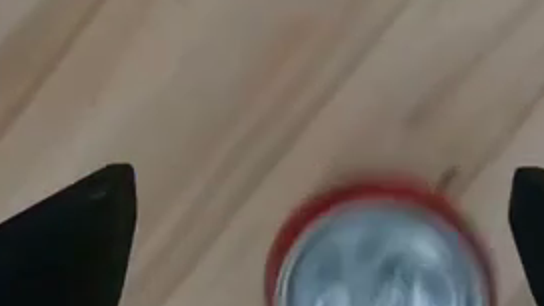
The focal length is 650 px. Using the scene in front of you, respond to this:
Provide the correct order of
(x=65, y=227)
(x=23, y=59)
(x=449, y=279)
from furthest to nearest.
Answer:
(x=23, y=59), (x=449, y=279), (x=65, y=227)

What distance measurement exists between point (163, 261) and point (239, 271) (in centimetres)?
3.6

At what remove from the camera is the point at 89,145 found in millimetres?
306

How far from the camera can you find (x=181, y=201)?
30.1cm

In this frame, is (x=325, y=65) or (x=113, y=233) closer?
(x=113, y=233)

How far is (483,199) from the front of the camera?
281 mm

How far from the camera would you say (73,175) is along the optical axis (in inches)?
12.10

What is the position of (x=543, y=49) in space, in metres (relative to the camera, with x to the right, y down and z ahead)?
(0.116, -0.045, 0.275)

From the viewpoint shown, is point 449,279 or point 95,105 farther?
point 95,105

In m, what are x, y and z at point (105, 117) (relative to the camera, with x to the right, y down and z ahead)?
(-0.079, -0.017, 0.304)

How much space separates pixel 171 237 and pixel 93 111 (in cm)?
6.9

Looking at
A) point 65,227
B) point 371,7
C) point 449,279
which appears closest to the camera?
point 65,227

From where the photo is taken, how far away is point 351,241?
0.559 ft

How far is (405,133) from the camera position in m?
0.285

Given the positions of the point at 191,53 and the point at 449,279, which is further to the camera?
the point at 191,53

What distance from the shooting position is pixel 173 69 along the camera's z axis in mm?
299

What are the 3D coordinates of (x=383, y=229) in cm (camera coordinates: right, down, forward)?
(2.8, 1.9, 17.0)

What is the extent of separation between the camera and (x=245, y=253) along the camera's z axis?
0.297 meters

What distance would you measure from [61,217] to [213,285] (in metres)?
0.222

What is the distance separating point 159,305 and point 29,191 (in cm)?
8.2

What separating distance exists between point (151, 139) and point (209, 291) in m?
0.074

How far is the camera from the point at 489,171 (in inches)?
11.04

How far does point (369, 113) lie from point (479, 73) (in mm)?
51
